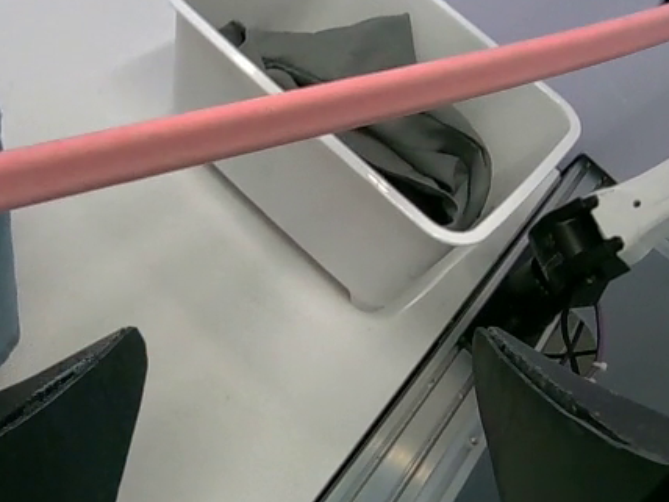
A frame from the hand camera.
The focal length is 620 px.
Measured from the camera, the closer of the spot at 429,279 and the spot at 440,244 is the spot at 440,244.
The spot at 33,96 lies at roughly 61.8 centimetres from the camera.
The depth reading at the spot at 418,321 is 62.8 centimetres.
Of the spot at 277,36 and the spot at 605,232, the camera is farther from the spot at 277,36.
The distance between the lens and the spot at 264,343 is 55.3 centimetres.
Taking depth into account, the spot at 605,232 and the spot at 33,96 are 56.8 centimetres apart.
